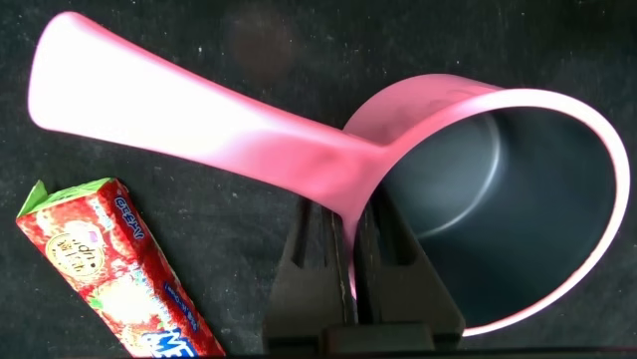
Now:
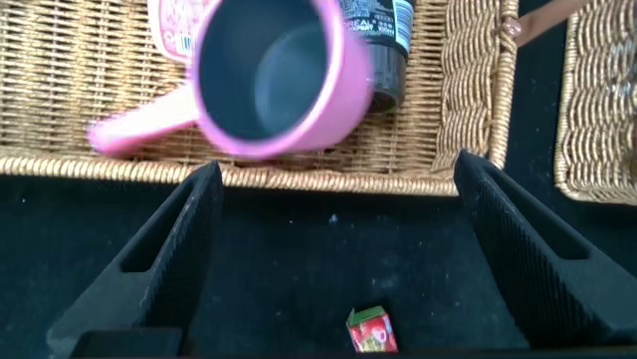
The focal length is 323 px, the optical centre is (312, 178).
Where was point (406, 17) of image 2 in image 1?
out of view
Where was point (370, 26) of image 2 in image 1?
out of view
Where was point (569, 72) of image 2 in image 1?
out of view
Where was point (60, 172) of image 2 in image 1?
out of view
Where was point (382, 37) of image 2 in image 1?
out of view
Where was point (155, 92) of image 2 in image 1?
out of view
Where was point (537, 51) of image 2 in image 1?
out of view
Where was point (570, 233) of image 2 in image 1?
on the gripper
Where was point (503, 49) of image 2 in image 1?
out of view
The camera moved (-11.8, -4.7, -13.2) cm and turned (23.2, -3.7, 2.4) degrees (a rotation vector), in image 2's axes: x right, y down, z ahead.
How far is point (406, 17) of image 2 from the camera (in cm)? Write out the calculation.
Same point in image 1: out of view, so can't triangulate
Depth ≈ 20.4 cm
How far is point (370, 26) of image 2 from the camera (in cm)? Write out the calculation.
Same point in image 1: out of view, so can't triangulate
Depth ≈ 19.3 cm
